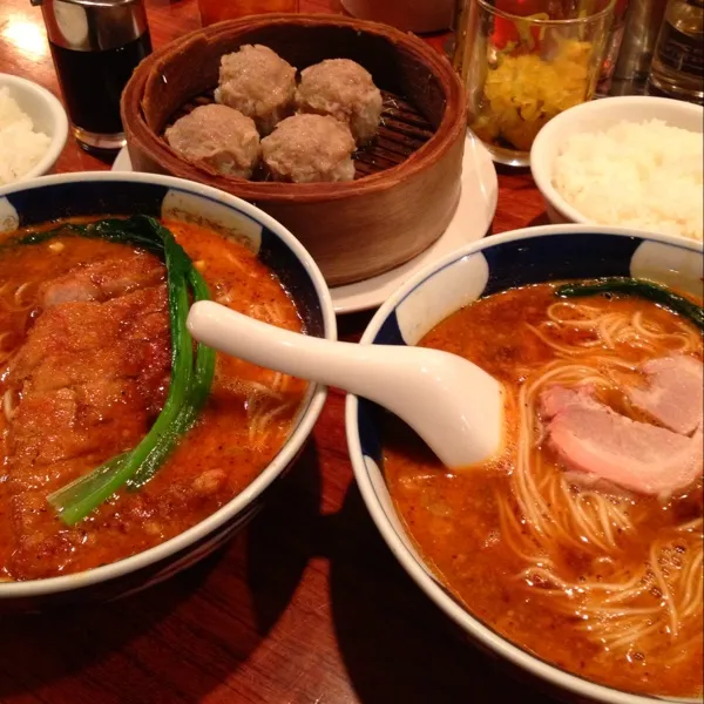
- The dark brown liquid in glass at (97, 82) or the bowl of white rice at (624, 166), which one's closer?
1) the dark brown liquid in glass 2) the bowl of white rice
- 2)
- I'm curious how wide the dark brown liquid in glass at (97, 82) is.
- 3 in.
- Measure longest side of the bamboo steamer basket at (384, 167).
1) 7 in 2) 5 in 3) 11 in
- 1)
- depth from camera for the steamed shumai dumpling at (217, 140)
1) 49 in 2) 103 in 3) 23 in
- 3)
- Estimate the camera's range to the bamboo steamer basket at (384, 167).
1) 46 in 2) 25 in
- 2)
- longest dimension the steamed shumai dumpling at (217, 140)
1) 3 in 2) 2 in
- 2)
